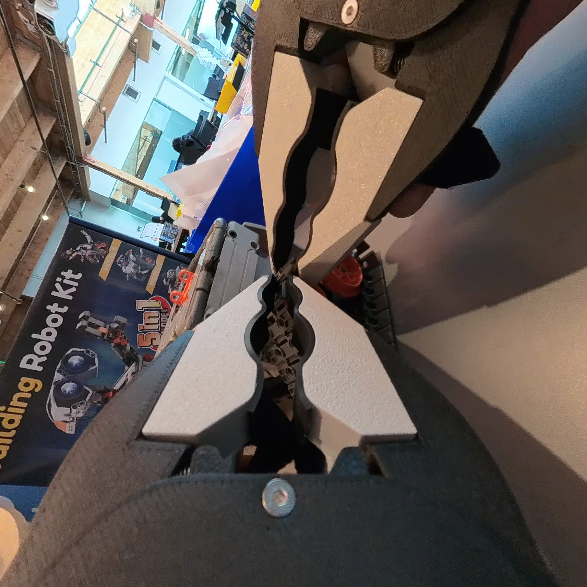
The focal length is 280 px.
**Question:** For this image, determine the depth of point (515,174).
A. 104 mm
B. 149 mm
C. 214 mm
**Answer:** B

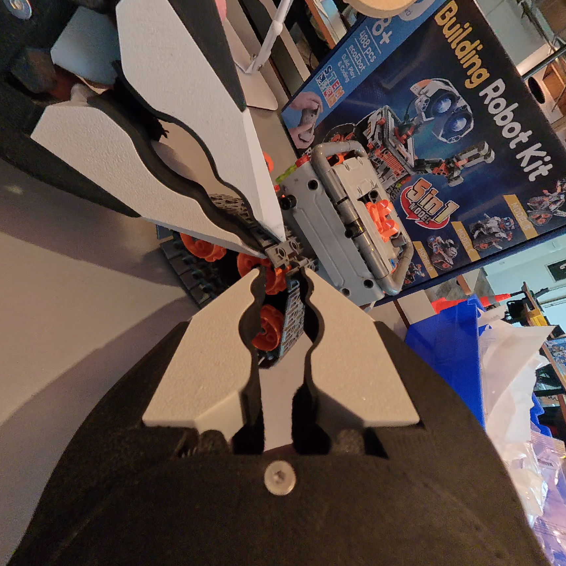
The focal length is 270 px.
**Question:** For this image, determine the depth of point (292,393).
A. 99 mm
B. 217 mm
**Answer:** B

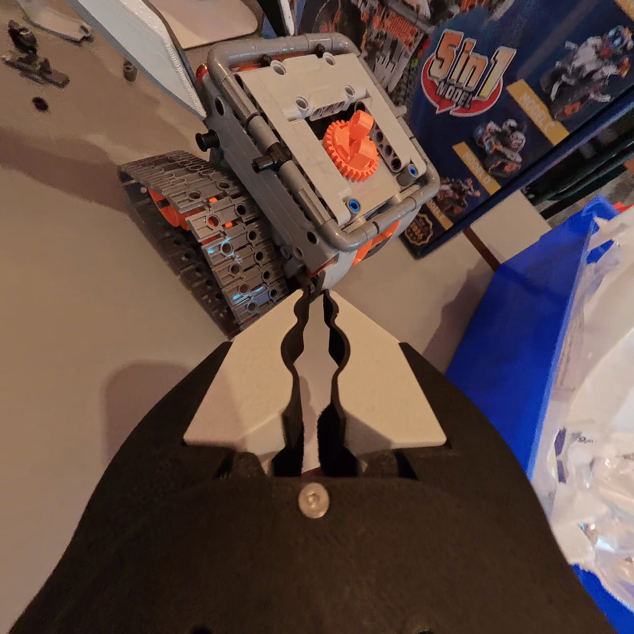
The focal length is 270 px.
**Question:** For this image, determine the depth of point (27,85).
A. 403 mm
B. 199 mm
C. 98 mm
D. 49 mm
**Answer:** B

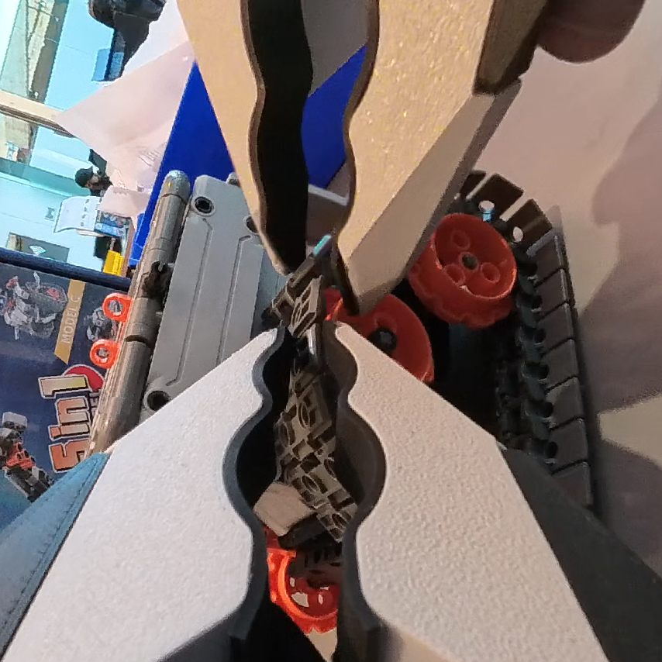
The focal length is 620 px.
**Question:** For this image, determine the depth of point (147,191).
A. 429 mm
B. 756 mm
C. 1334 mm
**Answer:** A

